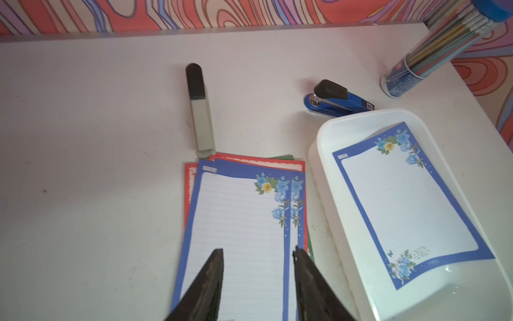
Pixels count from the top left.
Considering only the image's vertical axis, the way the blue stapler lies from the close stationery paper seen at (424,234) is up.
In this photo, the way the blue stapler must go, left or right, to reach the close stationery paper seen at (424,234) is right.
